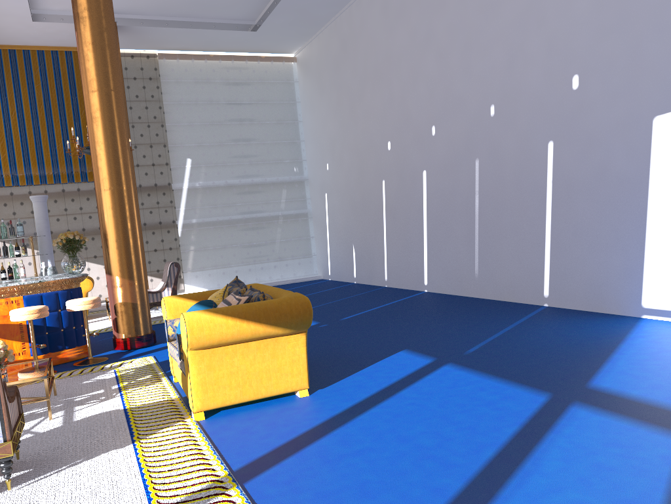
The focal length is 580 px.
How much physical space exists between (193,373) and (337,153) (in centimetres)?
962

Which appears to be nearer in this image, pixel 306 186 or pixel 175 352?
pixel 175 352

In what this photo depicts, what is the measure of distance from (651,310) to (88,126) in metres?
7.16

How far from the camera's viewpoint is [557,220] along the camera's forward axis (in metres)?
7.45

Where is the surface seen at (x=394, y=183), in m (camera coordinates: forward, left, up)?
(11.12, -0.89, 1.43)

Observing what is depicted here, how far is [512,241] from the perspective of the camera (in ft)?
27.2

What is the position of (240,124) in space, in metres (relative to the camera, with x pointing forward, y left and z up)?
(14.42, 2.68, 3.32)

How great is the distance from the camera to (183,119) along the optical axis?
13.9 metres

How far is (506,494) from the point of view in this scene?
2.79 metres

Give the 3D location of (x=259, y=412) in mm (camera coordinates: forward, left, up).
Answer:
(4460, 681, -1182)

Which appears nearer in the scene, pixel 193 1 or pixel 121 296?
pixel 121 296

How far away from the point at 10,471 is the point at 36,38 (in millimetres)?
11438

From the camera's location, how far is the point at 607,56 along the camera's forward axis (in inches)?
255

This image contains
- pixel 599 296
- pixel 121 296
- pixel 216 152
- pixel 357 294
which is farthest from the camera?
pixel 216 152

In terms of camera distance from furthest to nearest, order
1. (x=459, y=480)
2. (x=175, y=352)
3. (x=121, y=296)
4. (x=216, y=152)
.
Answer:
(x=216, y=152)
(x=121, y=296)
(x=175, y=352)
(x=459, y=480)

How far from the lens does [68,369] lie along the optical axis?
6.84 m

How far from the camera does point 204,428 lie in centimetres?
422

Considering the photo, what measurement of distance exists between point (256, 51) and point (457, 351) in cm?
1115

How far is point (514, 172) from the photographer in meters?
8.07

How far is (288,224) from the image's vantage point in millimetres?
14983

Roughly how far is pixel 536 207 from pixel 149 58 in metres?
10.1

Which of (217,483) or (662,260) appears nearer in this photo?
(217,483)

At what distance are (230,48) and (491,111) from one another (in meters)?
8.11
